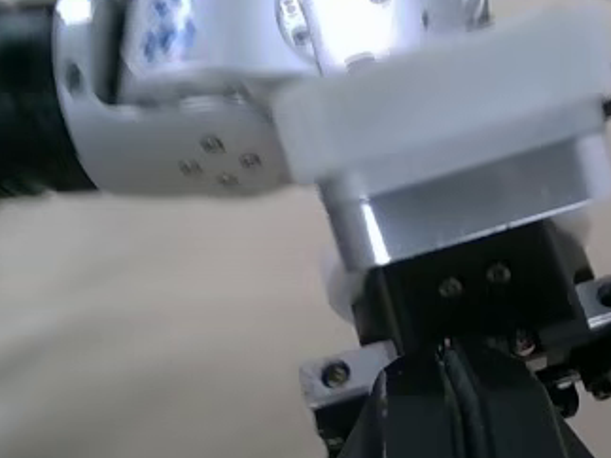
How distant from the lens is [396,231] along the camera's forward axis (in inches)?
4.57

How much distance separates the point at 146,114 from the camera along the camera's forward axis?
0.188 m

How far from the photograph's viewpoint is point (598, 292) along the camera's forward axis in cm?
13.3

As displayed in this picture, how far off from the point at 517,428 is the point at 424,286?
61mm

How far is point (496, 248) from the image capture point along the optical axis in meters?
0.129

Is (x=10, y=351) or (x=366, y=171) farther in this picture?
(x=10, y=351)

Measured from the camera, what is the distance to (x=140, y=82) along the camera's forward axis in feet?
0.595

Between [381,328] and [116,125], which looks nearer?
[381,328]

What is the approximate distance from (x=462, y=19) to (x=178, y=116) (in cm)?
7.1

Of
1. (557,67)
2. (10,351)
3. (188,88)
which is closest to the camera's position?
(557,67)

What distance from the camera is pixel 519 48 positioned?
0.109 meters

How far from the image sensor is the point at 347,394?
12.5cm

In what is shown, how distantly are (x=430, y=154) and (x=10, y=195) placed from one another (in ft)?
0.465

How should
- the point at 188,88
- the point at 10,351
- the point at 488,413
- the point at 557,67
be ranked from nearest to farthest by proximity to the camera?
the point at 488,413, the point at 557,67, the point at 188,88, the point at 10,351

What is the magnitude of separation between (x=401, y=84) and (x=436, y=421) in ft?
0.188

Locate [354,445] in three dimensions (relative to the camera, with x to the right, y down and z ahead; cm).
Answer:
(0.5, 2.1, 7.2)

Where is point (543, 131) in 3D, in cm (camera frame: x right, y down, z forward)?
(3.5, -1.4, 10.7)

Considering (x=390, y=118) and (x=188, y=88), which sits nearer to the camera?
(x=390, y=118)

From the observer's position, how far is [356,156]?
0.368ft

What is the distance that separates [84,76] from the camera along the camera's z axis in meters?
0.189

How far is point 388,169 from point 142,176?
10.7cm

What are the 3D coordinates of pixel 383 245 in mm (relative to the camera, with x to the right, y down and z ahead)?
(12, 3, 117)
